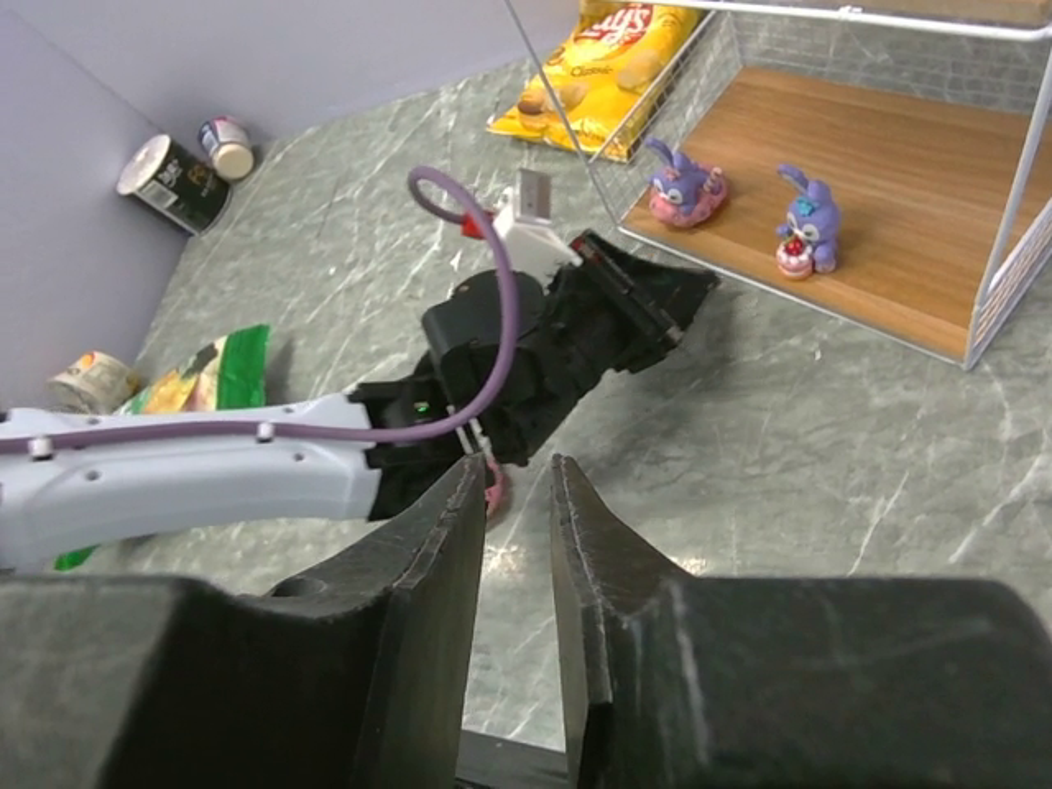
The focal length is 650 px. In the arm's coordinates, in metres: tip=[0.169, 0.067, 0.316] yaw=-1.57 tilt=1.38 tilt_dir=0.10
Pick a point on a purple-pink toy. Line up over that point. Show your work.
Purple-pink toy: pixel (687, 189)
Where the gripper would land: (759, 631)
Error right in the image ≈ 0.002 m
Error up in the image ≈ 0.315 m
Image right, in the arm's axes = (cos(yaw), sin(yaw)) = (cos(-1.57), sin(-1.57)) = (0.001, -1.000)
Image up, in the arm's axes = (-sin(yaw), cos(yaw)) = (1.000, 0.001)
Move = error right × image right + error up × image up = 0.002 × (0.001, -1.000) + 0.315 × (1.000, 0.001) = (0.315, -0.002) m
Goal = tip + move = (0.169, 0.067) + (0.315, -0.002) = (0.484, 0.065) m
Distance to move = √(0.315² + (-0.002)²) = 0.315 m
Already lined up (within 0.02 m)? 0.315 ≥ 0.02, so no
